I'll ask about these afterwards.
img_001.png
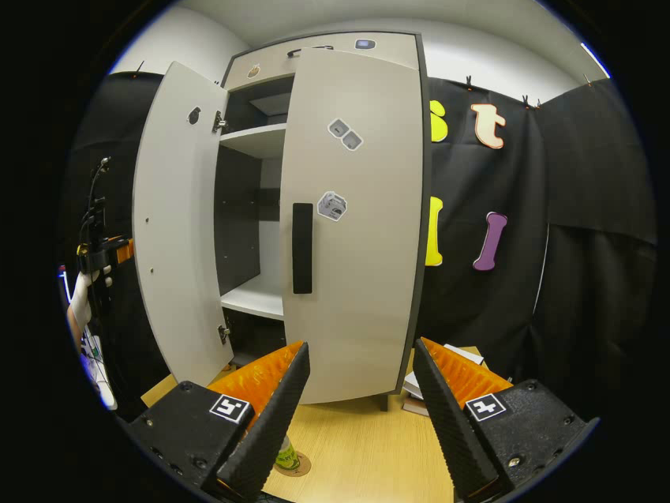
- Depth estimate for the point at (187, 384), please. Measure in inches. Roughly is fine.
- 3 inches
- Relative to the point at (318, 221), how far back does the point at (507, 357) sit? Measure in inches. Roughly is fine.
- 20 inches
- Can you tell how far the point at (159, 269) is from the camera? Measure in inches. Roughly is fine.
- 15 inches
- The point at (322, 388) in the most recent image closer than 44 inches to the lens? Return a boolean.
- True
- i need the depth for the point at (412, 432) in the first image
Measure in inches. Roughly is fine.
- 16 inches
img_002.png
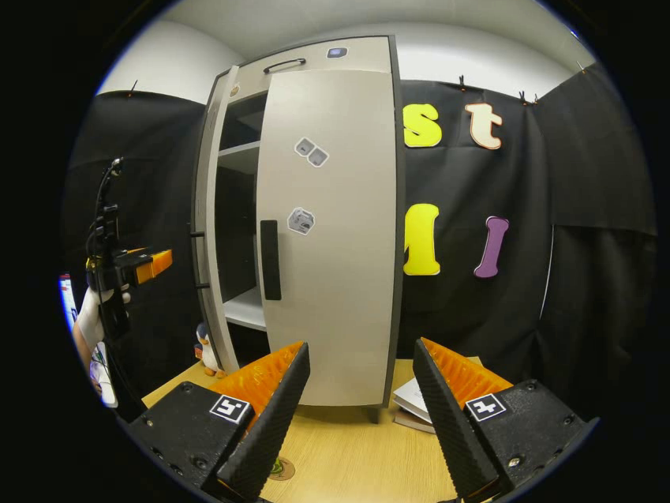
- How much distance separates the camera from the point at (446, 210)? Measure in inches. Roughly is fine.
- 34 inches
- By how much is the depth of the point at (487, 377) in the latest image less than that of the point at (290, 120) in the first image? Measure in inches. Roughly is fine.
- 12 inches
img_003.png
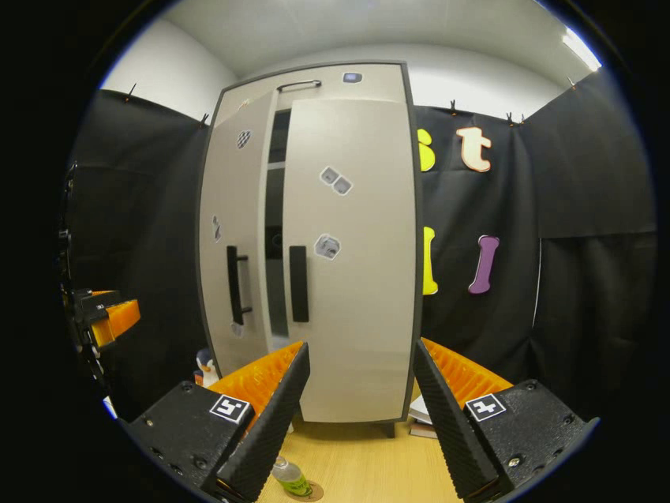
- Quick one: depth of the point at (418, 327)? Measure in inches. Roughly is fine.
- 17 inches
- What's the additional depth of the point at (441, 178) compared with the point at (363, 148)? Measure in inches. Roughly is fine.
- 20 inches
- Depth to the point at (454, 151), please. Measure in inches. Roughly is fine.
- 35 inches
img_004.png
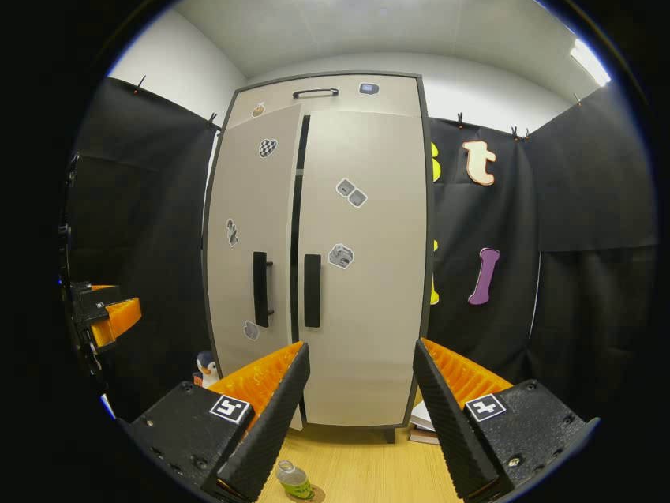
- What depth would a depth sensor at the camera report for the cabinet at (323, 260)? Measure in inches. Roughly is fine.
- 18 inches
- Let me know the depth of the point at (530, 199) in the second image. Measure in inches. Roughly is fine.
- 30 inches
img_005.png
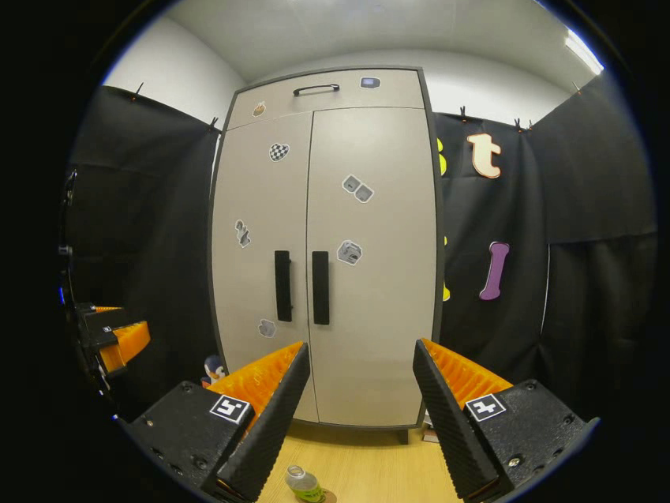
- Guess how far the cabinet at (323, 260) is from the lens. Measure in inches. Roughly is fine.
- 17 inches
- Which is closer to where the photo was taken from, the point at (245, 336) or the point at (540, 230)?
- The point at (245, 336)
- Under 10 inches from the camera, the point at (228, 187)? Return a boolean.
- False
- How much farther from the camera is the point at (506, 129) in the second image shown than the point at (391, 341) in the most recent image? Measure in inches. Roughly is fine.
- 12 inches
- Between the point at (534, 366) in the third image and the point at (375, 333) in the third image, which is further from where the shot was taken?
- The point at (534, 366) in the third image
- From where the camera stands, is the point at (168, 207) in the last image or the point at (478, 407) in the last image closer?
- The point at (478, 407) in the last image
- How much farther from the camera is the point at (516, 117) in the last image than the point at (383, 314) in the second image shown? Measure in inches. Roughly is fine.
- 15 inches
